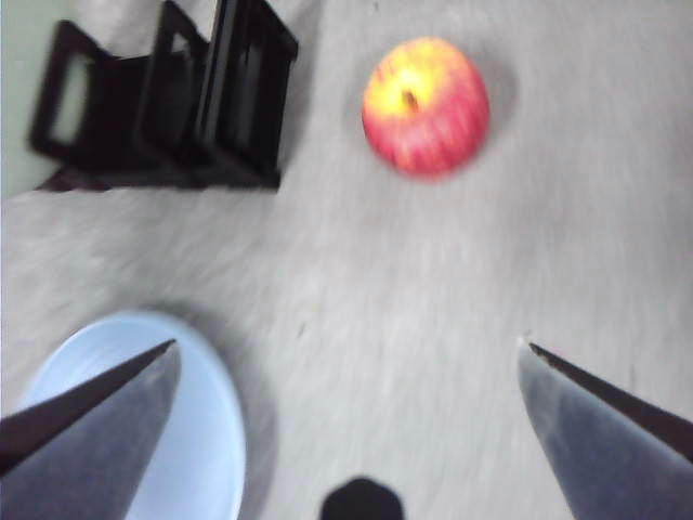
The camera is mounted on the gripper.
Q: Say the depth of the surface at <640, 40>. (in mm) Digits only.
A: 297
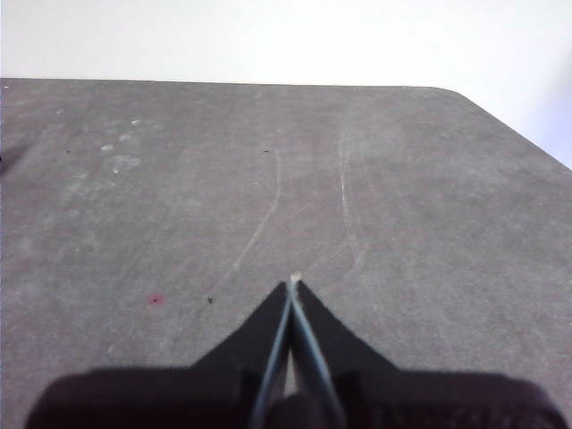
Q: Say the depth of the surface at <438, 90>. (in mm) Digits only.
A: 774
